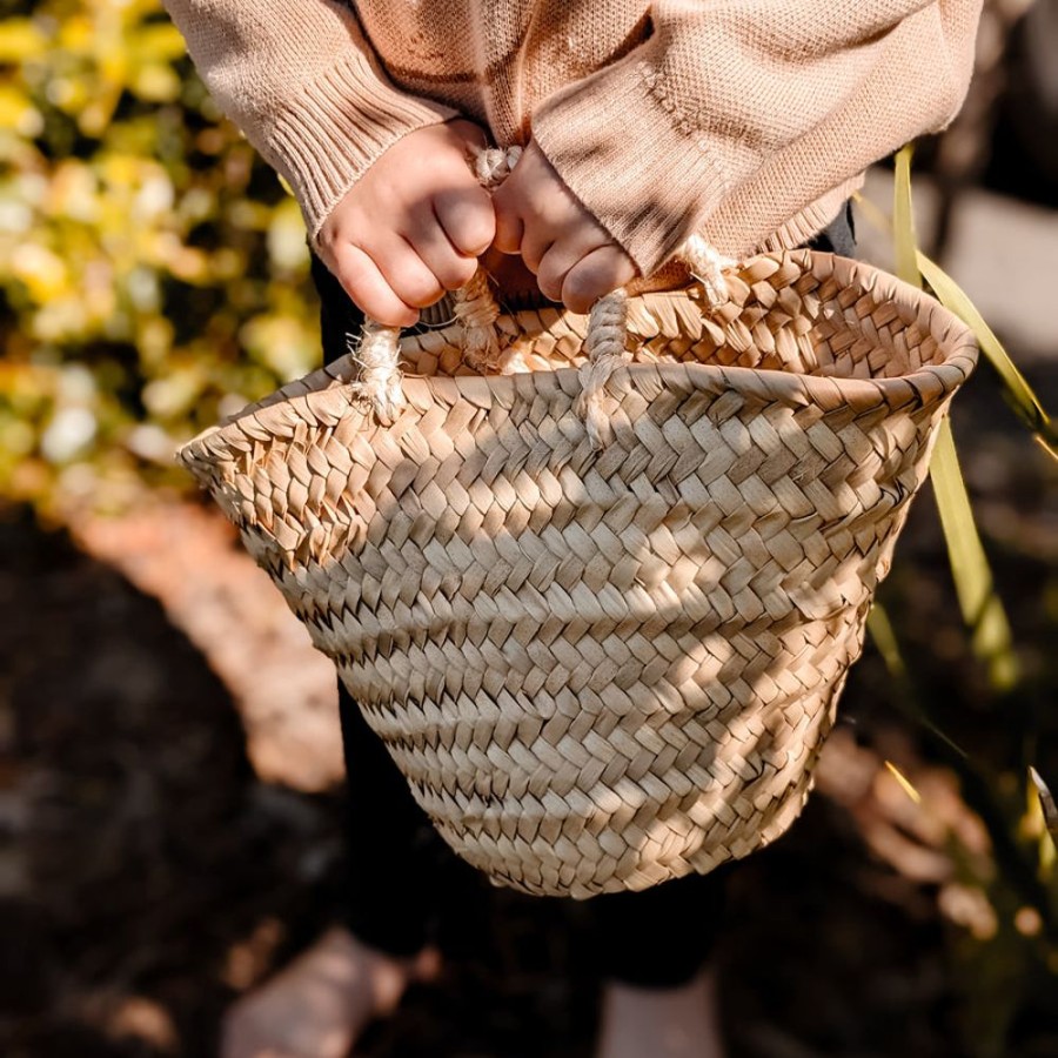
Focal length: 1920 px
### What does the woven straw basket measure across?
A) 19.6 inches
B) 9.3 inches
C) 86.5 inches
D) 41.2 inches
B)

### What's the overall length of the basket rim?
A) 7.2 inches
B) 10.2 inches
B)

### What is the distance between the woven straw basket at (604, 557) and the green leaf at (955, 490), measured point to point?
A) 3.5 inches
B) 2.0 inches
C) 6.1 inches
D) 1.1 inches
C)

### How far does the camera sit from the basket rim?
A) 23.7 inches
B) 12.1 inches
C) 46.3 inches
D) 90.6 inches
A)

